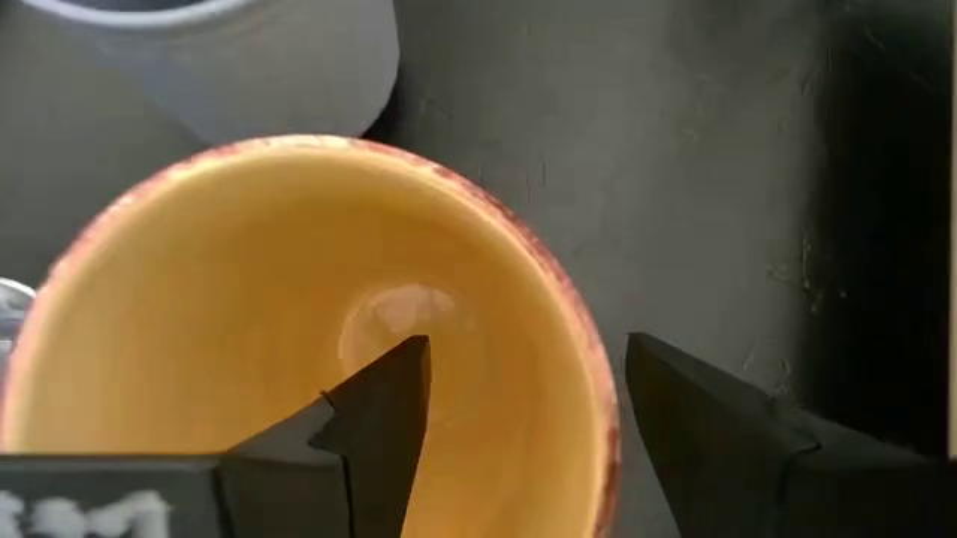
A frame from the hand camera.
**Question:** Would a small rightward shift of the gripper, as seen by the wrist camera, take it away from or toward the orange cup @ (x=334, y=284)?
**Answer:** Away from

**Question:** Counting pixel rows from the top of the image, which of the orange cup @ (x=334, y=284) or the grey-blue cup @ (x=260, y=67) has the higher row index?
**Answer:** The orange cup

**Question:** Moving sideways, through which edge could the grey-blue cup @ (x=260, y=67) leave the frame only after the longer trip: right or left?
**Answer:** Right

